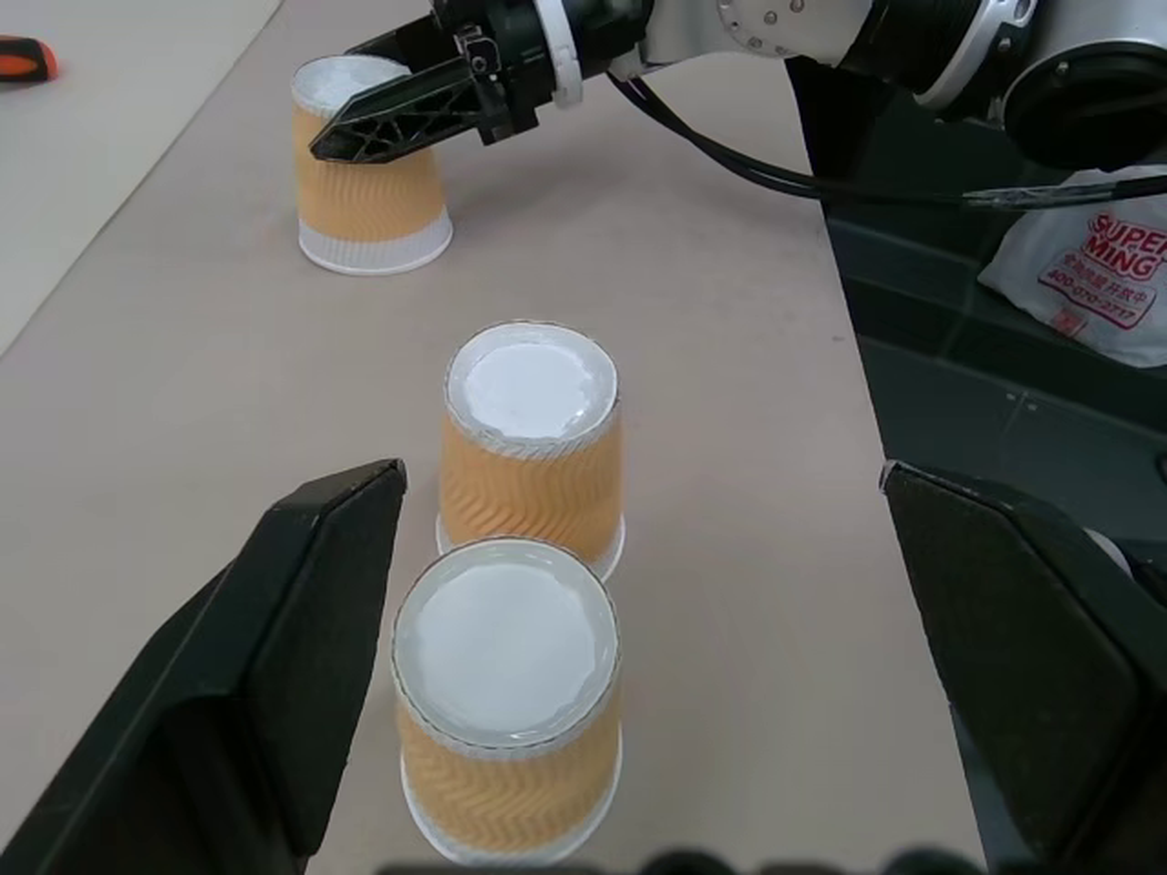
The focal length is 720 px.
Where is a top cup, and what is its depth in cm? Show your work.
Pixel: (533, 469)
Edges: (444, 447), (621, 452)
Size in the image = √((621 − 444)² + (452 − 447)²) = 177 px
Real size ≈ 5.5 cm
Depth = focal length × real size ÷ size in the image = 720 × 5.5 ÷ 177 = 22.4 cm
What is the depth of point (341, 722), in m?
0.077
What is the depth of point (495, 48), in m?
0.291
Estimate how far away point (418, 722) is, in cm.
16.3
